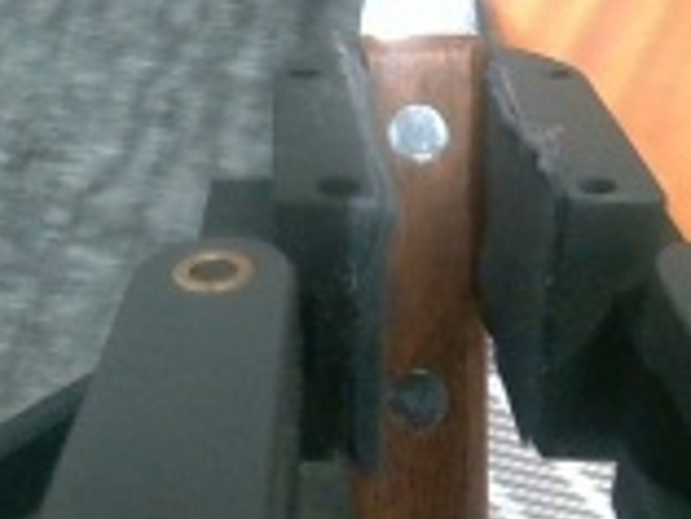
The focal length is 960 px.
Locate the wooden-handled utensil and estimate the distance from the camera (centimetres).
(420, 358), 10.2 centimetres
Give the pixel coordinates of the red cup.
I can't find the red cup in this picture.
The spot at (666, 424) is how far from the camera?
The distance from the camera to the spot at (666, 424) is 7.9 centimetres.
Could you estimate how far the spot at (345, 301) is from the camera?
Seen from the camera, the spot at (345, 301) lies at a depth of 8.8 centimetres.
